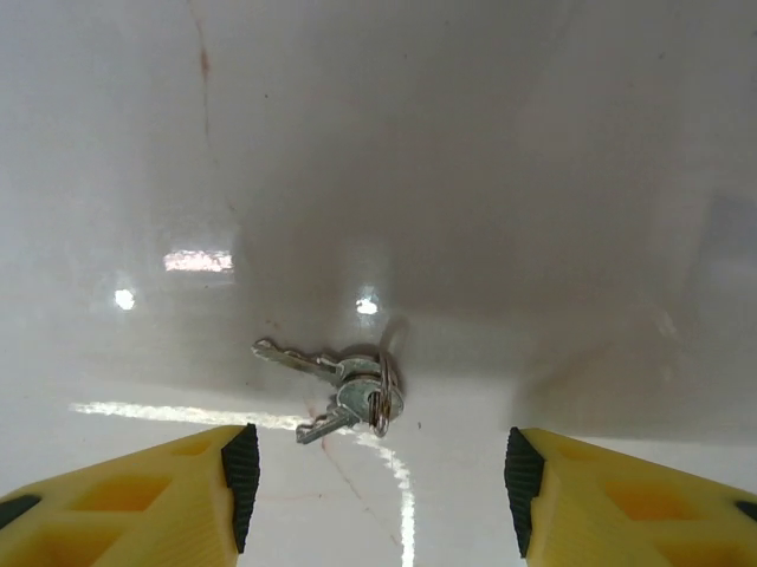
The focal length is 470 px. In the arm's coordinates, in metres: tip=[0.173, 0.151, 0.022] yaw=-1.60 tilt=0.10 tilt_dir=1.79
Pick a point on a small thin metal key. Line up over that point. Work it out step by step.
Small thin metal key: pixel (369, 396)
Spot straight below the gripper: (385, 425)
Error right in the image ≈ -0.003 m
Error up in the image ≈ 0.006 m
Image right, in the arm's axes = (cos(yaw), sin(yaw)) = (cos(-1.60), sin(-1.60)) = (-0.029, -1.000)
Image up, in the arm's axes = (-sin(yaw), cos(yaw)) = (1.000, -0.029)
Move = error right × image right + error up × image up = -0.003 × (-0.029, -1.000) + 0.006 × (1.000, -0.029) = (0.006, 0.003) m
New position = tip + move = (0.173, 0.151) + (0.006, 0.003) = (0.179, 0.154) m
Distance to move = √(0.006² + 0.003²) = 0.007 m
Lined up before moving (within 0.02 m)? 0.007 < 0.02, so yes
